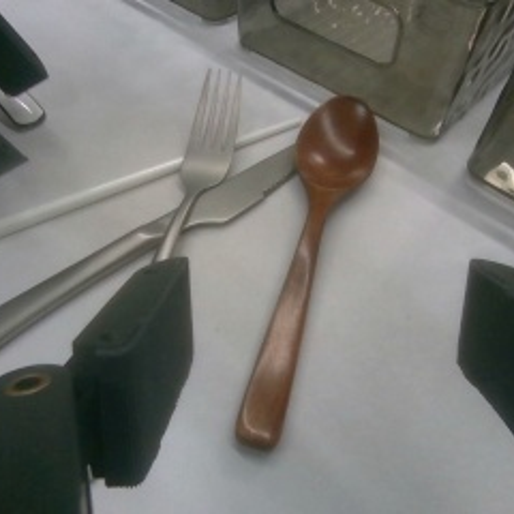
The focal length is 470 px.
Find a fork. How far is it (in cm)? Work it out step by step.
Location: (213, 133)
Opposite edges: (183, 163), (226, 175)
Apparent size = sqrt((226 - 183)^2 + (175 - 163)^2) = 45 px
Real size ≈ 2.3 cm
Distance = focal length * real size / apparent size = 470 * 2.3 / 45 = 24.0 cm
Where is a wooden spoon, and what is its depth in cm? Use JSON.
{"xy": [339, 135], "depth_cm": 22.7}
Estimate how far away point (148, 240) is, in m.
0.203
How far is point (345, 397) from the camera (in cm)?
17.0
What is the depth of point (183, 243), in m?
0.208
